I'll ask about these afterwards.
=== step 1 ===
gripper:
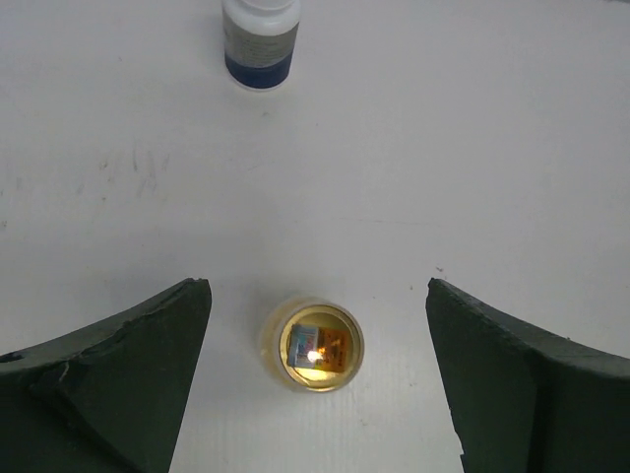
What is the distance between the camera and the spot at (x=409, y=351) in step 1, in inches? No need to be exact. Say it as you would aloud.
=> Eleven inches
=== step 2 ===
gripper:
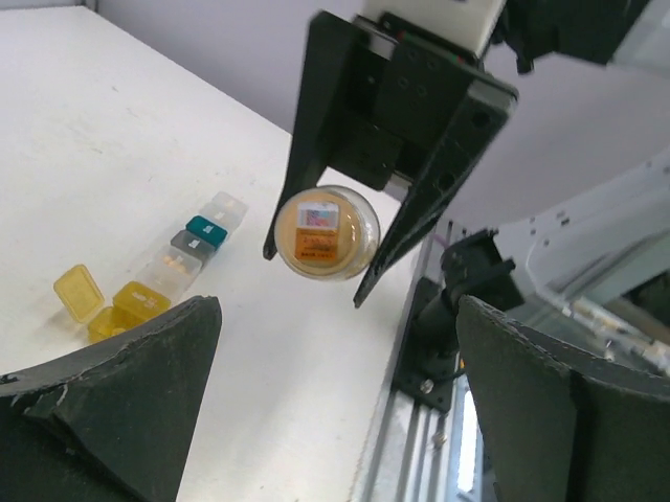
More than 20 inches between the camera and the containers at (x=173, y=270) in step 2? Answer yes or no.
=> No
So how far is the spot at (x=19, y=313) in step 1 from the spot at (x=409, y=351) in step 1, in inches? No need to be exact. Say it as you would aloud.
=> Ten inches
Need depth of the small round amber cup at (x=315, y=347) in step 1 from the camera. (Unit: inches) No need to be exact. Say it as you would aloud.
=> Seven inches
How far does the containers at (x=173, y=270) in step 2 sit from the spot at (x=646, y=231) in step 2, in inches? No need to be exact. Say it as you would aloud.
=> Seventeen inches
